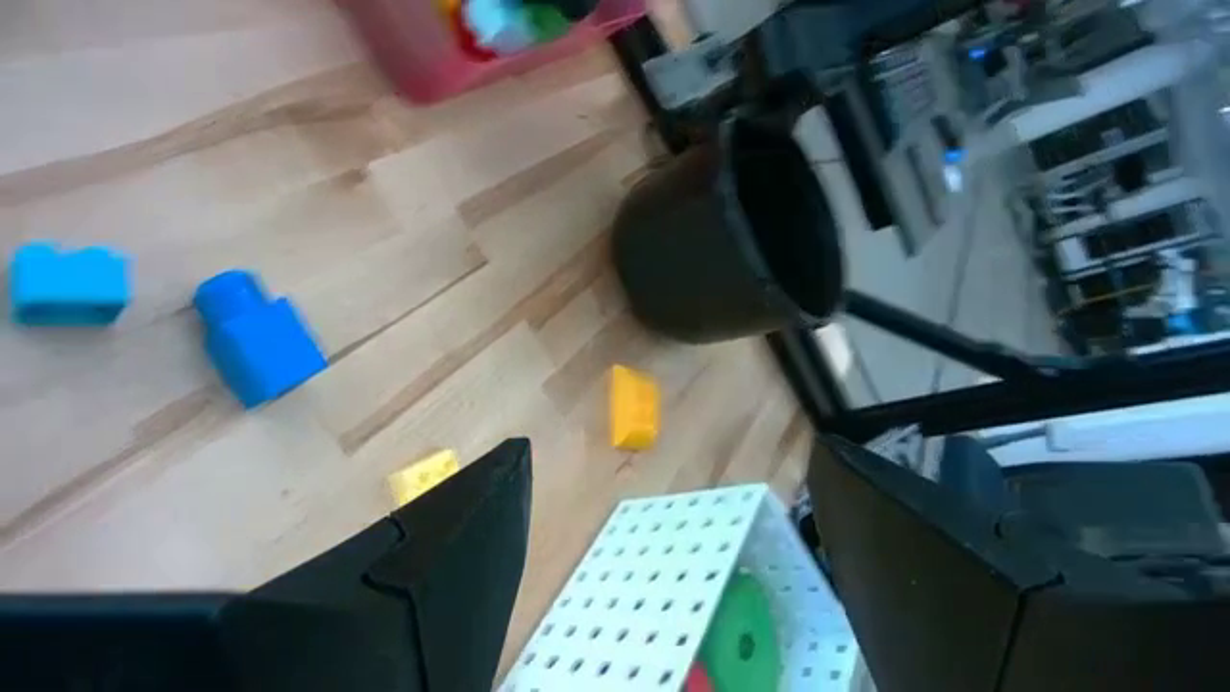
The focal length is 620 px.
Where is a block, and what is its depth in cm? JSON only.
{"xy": [262, 348], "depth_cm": 27.1}
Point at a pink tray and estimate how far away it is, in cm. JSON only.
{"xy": [433, 70], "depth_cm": 37.5}
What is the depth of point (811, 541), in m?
0.634
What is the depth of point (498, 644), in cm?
8.6
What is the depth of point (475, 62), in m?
0.370
